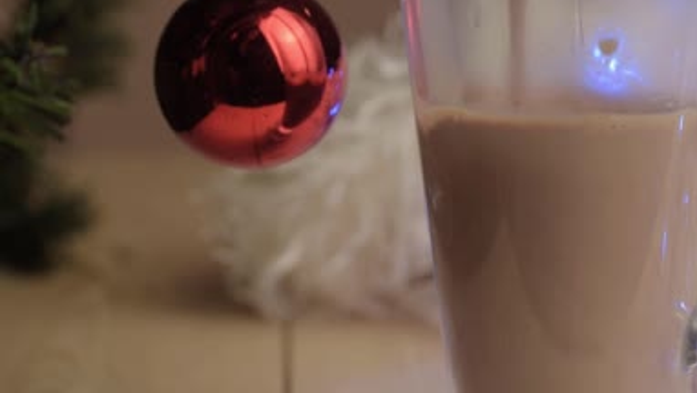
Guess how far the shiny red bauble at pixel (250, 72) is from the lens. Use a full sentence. The camera sees the shiny red bauble at pixel (250, 72) at a depth of 47.1 centimeters.
